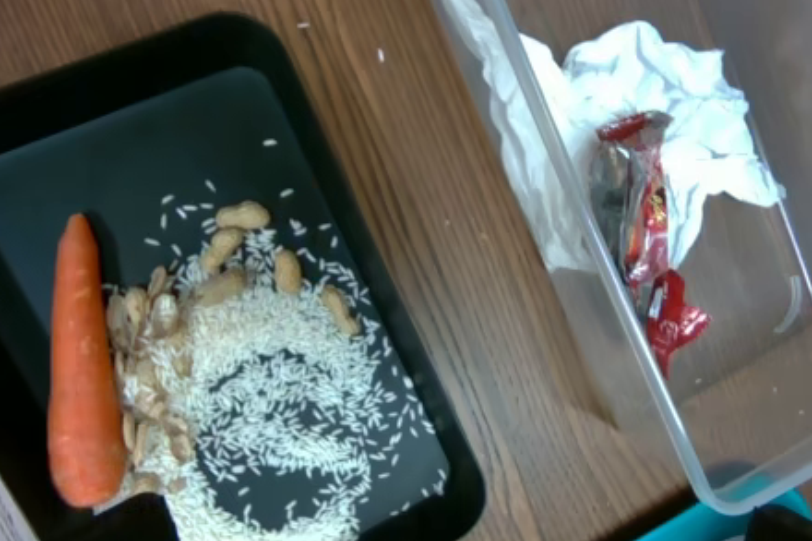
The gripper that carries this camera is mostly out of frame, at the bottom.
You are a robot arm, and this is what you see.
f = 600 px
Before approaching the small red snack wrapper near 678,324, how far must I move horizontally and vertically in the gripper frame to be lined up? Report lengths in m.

0.114 m right, 0.071 m down

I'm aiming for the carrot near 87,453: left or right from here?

left

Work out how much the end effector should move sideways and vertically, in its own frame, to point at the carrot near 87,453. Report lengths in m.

0.169 m left, 0.102 m down

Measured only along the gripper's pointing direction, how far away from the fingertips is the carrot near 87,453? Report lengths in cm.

approximately 14.3 cm

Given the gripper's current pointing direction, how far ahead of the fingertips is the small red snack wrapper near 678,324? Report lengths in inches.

approximately 8.4 in

